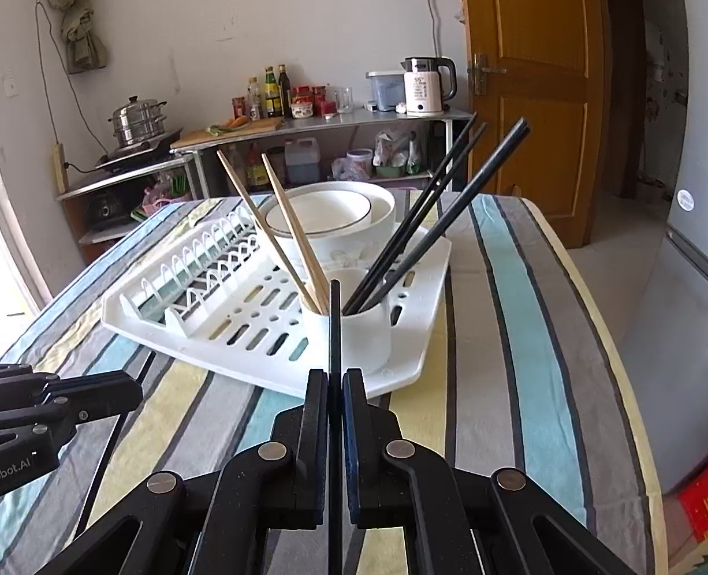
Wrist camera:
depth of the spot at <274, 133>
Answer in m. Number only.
1.21
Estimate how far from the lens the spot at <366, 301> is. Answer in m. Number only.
0.26
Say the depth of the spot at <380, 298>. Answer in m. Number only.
0.25
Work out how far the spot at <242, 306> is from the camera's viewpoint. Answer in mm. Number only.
369
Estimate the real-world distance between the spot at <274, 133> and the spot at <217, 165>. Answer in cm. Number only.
44
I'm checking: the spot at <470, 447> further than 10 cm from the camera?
Yes.
